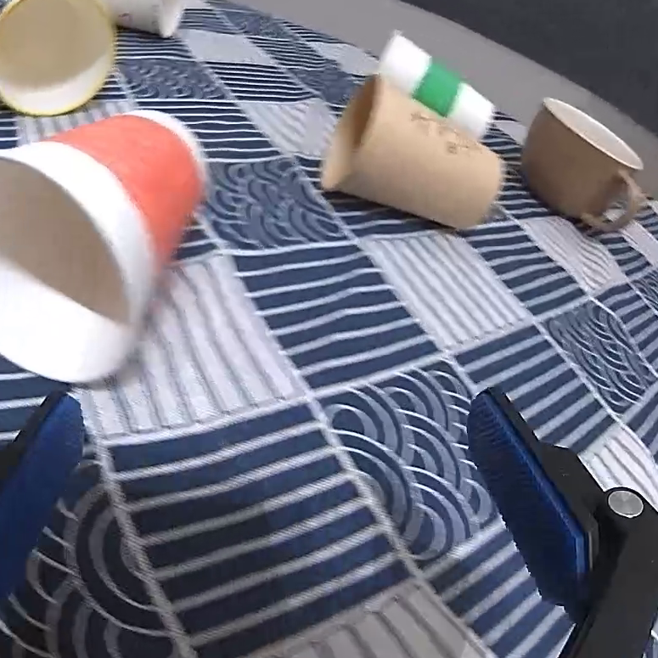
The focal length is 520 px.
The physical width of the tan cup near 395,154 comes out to 5.4 cm.
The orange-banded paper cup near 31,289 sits 16.3 cm from the camera.
